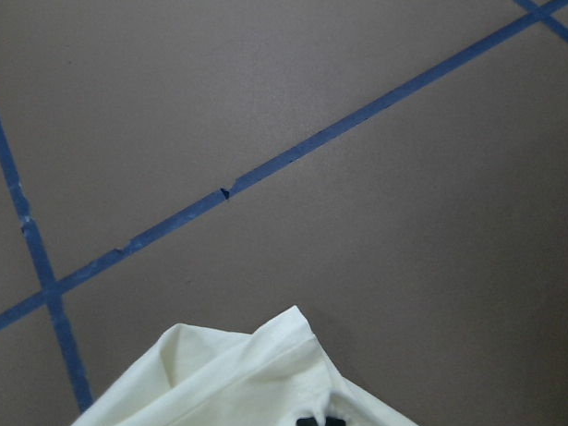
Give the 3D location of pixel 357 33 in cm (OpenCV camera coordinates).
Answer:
(5.7, -13.8, 32.9)

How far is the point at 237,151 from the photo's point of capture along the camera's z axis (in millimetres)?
298

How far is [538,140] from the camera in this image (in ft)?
0.89

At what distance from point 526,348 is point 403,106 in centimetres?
16.8

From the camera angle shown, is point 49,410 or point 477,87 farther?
point 477,87

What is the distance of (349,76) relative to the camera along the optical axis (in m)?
0.31

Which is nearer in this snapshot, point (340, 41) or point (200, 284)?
point (200, 284)

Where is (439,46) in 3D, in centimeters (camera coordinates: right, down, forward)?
(11.4, -12.2, 31.3)

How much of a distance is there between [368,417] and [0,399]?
209 millimetres

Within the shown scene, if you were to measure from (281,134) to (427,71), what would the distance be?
11.4 centimetres

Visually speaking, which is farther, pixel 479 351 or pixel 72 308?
pixel 72 308

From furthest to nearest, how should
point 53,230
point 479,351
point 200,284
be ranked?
point 53,230 → point 200,284 → point 479,351

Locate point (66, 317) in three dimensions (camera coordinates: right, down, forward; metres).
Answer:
(-0.134, 0.064, 0.262)

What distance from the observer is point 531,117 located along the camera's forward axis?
278 mm

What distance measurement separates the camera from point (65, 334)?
0.843 ft

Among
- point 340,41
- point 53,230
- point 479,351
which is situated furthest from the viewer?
point 340,41

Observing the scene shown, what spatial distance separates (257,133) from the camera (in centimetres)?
30.2

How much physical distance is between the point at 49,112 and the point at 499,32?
34.8 centimetres

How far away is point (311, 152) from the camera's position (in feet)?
0.95

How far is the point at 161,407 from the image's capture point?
215mm

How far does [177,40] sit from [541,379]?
34.3cm

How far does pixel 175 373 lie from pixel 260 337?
0.165 ft

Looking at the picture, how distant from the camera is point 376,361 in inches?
8.96
